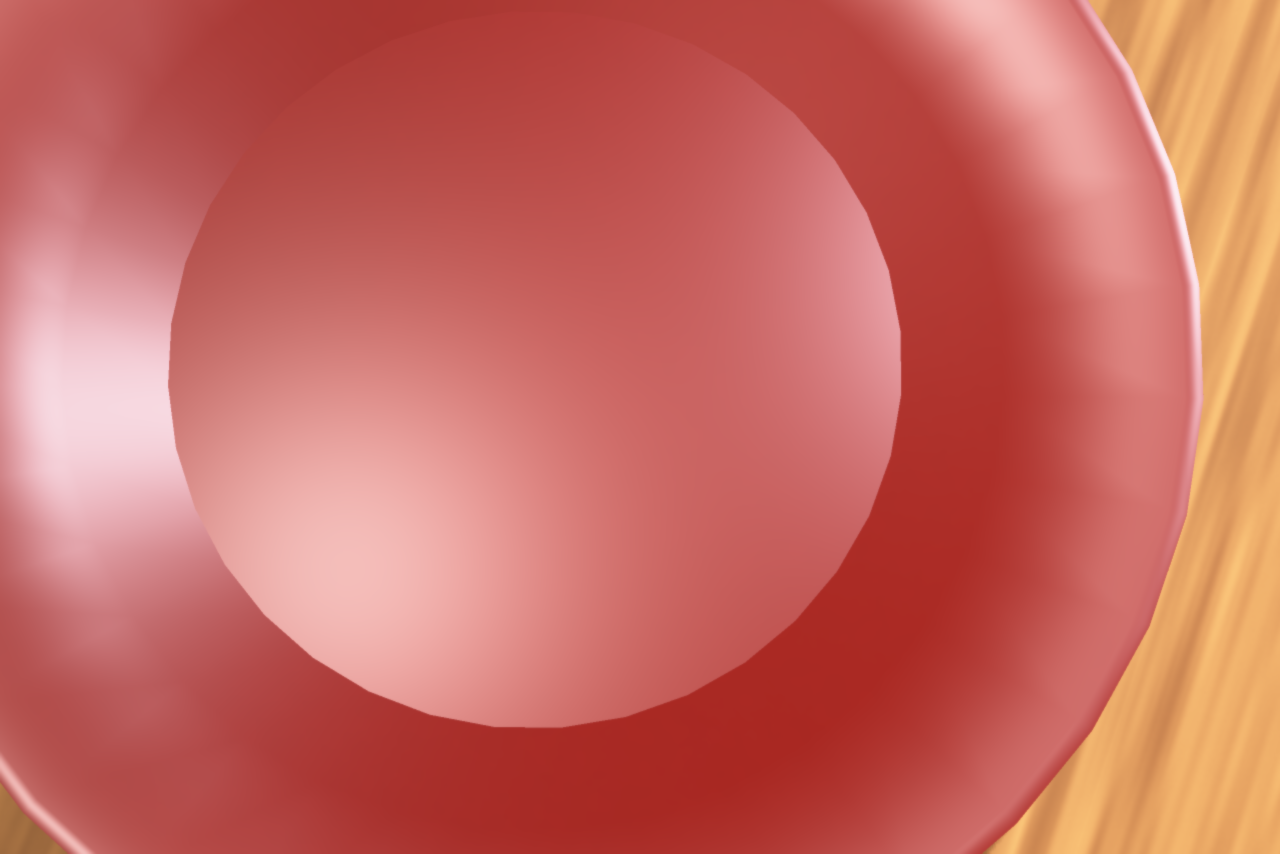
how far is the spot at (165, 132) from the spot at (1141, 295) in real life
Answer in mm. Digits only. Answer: 169
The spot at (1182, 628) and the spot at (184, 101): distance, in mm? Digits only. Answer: 194
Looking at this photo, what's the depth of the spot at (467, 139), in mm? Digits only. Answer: 378
